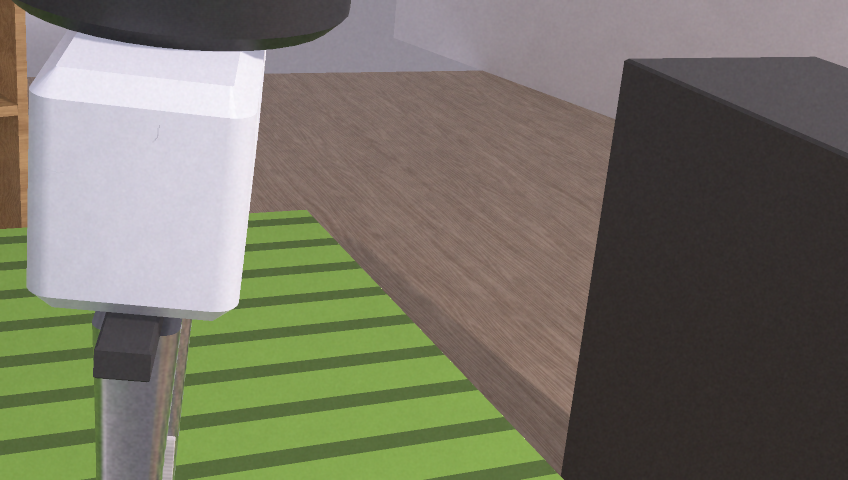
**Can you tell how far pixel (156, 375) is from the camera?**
0.21 metres.

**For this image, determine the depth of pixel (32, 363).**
It's 0.81 metres away.

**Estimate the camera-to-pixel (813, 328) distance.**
Pixel (813, 328) sits about 1.29 metres away.

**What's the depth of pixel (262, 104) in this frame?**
About 4.21 metres from the camera.

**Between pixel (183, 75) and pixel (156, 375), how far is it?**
It's about 0.06 metres.

